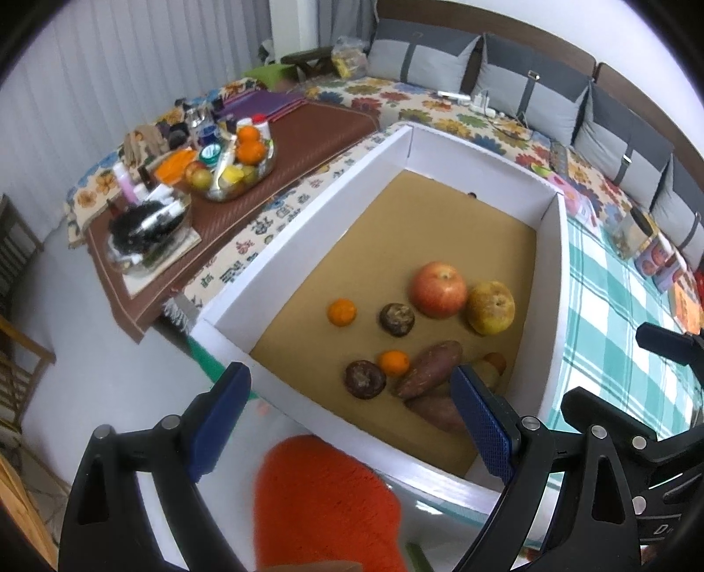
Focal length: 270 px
Input: Guess how far point (224, 99) is from the lens.
Options: 34.4 inches | 51.0 inches
Output: 34.4 inches
Input: Can you tell if point (357, 148) is closer to the camera than point (262, 378)?
Options: No | Yes
Output: No
Input: Where along the depth axis is point (574, 208), counting from the camera?
Options: 17.0 inches | 10.2 inches | 3.7 inches | 6.2 inches
Output: 17.0 inches
Input: Depth of point (509, 135) minus depth of point (366, 342)?
Options: 30.2 inches | 20.1 inches | 45.3 inches
Output: 20.1 inches
Input: Depth to point (562, 407), please.
Options: 1.3 inches | 2.1 inches | 0.8 inches | 3.4 inches
Output: 3.4 inches
